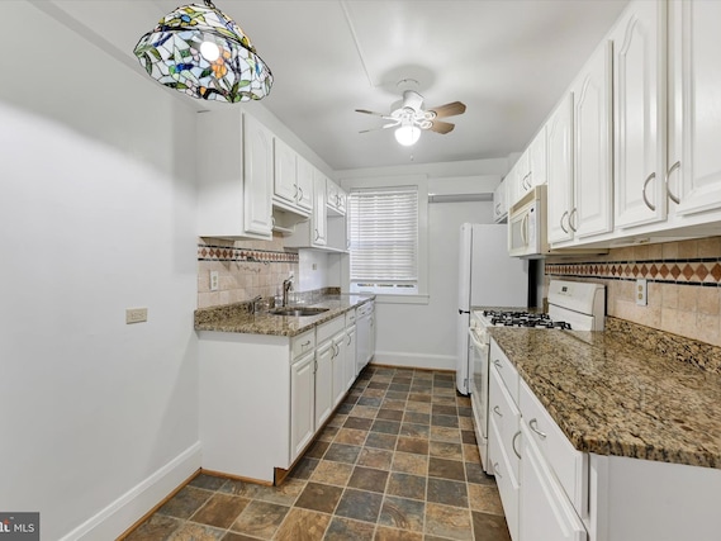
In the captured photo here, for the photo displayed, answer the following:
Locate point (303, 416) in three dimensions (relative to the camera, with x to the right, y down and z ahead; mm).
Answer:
(-367, 931, 2068)

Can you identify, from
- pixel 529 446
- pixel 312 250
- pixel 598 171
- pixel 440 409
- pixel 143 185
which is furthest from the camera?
pixel 312 250

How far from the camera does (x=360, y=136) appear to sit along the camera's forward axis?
322cm

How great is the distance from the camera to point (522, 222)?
2.28m

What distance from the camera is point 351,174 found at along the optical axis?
170 inches

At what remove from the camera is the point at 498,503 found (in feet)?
5.81

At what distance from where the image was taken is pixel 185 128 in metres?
1.98

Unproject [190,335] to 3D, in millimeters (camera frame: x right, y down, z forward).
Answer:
(-1051, 399, 1991)

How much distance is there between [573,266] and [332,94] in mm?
2227

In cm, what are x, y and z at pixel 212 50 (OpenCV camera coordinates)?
(-46, -69, 101)

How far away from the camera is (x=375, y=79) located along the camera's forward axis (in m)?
2.24

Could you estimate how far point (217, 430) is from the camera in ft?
6.60

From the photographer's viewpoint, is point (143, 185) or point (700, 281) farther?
point (143, 185)

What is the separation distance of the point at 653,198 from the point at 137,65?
224 centimetres

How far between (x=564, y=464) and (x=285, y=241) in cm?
275

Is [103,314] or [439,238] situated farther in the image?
[439,238]

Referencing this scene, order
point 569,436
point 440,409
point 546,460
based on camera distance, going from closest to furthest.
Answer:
point 569,436, point 546,460, point 440,409

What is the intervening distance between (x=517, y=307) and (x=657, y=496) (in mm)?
2542

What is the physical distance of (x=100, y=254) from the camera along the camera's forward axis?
4.81ft

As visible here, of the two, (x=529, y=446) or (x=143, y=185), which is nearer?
(x=529, y=446)

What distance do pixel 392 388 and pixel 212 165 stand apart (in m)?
2.73

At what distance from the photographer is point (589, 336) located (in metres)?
1.78

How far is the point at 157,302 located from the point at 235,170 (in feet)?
2.94
